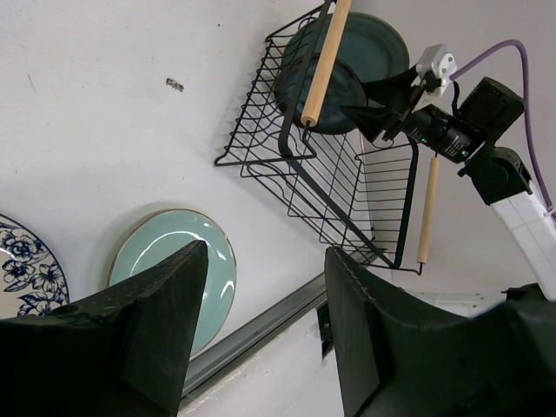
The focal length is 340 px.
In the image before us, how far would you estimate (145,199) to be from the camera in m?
0.436

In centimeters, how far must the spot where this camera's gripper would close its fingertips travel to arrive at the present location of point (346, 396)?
6.8

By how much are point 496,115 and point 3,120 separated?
58.4 cm

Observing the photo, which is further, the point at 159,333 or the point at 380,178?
the point at 380,178

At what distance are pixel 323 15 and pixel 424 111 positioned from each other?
204 mm

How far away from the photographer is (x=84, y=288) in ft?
1.239

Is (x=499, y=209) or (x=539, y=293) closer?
(x=499, y=209)

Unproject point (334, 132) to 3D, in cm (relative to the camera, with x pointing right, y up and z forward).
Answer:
(11.4, 15.9, 68.5)

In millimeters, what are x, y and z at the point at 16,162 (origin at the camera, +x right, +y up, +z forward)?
(-257, 48, 332)

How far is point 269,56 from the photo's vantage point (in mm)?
594

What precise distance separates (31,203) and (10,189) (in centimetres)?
2.1

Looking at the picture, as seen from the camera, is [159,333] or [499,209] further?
[499,209]

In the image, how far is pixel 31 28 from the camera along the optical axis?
344mm

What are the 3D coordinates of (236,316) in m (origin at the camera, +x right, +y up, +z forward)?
(-0.067, -0.171, 0.554)

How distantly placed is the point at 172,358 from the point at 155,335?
19mm

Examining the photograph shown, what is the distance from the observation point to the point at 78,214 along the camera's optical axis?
1.229ft

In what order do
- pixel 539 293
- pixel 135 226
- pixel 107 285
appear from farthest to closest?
pixel 539 293 > pixel 135 226 > pixel 107 285

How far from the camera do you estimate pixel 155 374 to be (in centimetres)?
9.0

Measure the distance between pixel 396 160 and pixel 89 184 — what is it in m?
0.684

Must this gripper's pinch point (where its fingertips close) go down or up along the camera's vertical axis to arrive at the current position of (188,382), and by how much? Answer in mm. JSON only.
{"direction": "down", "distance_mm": 229}

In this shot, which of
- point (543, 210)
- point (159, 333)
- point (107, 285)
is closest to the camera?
point (159, 333)

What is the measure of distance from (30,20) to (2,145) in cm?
13.4

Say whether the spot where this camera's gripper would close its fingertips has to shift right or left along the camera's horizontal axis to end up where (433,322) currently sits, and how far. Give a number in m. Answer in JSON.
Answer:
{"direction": "right", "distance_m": 0.036}

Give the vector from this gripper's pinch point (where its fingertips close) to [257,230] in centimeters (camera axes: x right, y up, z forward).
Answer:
(-3.0, -1.6, 44.5)

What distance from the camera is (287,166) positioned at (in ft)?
2.170

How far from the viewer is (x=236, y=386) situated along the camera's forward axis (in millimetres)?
542

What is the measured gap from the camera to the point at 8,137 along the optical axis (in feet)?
1.074
